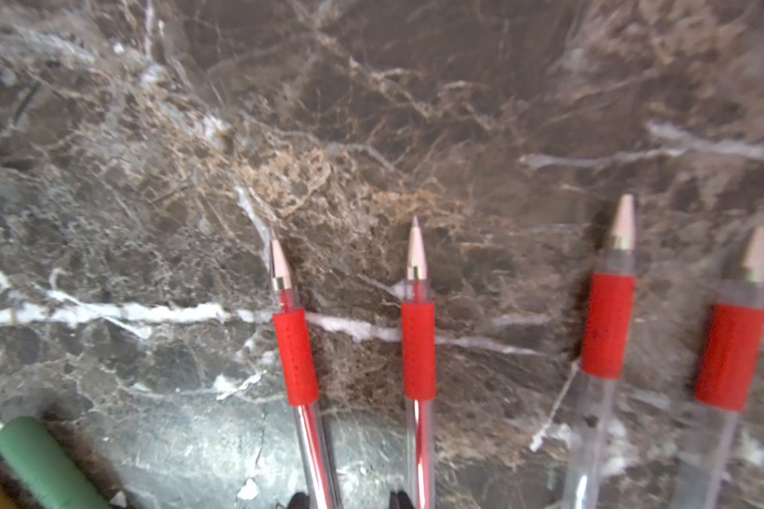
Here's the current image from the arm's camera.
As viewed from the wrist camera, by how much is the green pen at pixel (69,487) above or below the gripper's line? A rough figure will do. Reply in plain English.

Approximately 3 centimetres down.

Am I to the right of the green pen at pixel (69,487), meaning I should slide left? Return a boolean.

True

